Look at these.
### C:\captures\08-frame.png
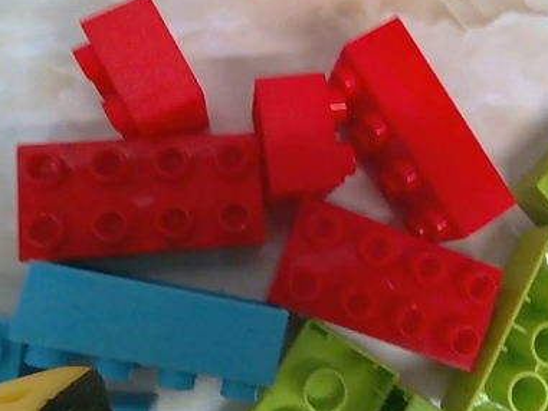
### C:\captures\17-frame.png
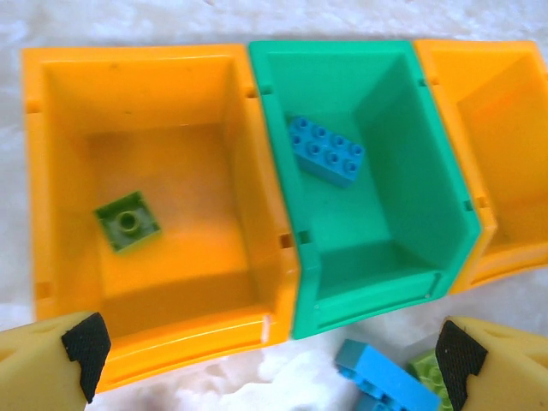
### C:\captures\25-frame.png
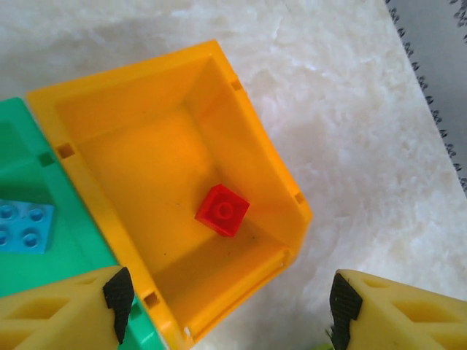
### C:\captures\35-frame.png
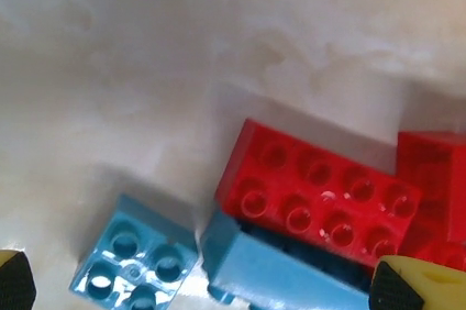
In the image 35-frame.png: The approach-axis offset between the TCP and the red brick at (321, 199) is 4.8 centimeters.
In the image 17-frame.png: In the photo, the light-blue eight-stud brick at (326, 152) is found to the right of the gripper.
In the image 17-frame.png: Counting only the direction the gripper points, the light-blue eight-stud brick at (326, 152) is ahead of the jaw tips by 18.7 centimeters.
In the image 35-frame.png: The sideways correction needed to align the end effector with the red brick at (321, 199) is 4.0 centimeters right.
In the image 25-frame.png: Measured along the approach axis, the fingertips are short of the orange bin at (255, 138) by 12.1 centimeters.
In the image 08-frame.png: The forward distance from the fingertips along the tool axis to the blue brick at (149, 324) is 4.0 centimeters.
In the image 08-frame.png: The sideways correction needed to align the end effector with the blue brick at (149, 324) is 5.0 centimeters left.
